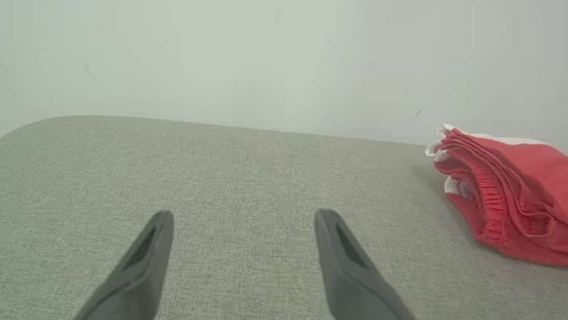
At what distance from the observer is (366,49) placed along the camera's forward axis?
0.636m

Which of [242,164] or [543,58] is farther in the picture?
[543,58]

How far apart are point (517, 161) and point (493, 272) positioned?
0.436 ft

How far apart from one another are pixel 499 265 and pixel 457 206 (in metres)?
0.073

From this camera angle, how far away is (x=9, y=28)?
0.585m

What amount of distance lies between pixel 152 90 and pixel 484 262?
1.872ft

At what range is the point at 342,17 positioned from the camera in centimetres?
61.4

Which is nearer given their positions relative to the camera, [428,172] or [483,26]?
[428,172]

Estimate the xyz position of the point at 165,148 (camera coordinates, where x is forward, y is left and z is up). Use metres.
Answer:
(0.396, 0.135, 0.014)

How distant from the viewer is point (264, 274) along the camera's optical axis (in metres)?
0.239

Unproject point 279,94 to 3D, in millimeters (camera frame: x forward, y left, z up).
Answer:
(656, 9, 116)

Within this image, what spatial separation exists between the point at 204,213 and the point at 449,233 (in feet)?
0.681

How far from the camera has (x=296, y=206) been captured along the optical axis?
1.031 ft

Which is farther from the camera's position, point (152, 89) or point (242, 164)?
point (152, 89)

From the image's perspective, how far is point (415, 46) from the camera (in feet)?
2.092

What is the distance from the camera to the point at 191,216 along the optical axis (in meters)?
0.284

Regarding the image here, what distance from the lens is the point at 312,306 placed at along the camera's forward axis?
0.728 feet

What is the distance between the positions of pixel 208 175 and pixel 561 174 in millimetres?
325

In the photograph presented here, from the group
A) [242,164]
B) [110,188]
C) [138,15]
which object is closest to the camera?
[110,188]

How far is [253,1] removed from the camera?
1.958 feet

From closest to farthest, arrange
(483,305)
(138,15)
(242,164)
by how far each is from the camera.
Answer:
(483,305), (242,164), (138,15)

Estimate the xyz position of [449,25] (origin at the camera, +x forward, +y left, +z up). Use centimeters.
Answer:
(62.8, -26.3, 21.2)

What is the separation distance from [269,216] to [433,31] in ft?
1.600
